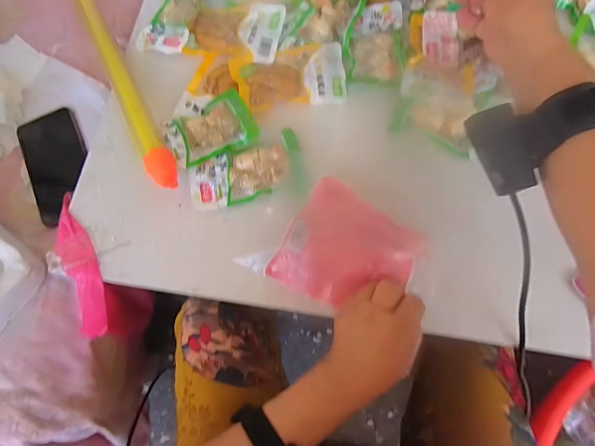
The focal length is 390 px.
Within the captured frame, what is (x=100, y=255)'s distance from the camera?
1.324ft

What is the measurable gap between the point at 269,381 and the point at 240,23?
17.12 inches

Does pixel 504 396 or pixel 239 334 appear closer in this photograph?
pixel 239 334

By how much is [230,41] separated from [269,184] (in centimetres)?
20.4

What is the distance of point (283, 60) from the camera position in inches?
19.25

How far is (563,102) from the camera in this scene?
29.6 centimetres

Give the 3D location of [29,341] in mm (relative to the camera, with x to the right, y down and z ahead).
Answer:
(-299, 133, 413)

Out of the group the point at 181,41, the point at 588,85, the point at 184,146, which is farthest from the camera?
the point at 181,41

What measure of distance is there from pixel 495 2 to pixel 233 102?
274mm

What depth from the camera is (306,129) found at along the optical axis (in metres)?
0.463

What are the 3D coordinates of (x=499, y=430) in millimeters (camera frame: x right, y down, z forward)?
(219, 225, 435)

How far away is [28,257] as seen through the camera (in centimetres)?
40.6

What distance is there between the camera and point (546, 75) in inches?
12.54

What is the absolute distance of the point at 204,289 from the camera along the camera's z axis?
402mm

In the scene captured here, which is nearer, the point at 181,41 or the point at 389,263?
the point at 389,263

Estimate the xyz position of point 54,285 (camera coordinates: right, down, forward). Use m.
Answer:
(-0.288, 0.073, 0.438)

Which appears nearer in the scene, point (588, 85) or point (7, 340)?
point (588, 85)

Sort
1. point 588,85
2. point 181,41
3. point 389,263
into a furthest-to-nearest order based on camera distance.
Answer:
point 181,41, point 389,263, point 588,85

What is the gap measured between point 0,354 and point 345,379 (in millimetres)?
380

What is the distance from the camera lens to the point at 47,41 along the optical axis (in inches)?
22.00

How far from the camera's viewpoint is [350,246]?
0.388m

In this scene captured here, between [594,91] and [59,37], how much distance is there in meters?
0.660

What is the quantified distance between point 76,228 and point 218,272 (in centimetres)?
16.8
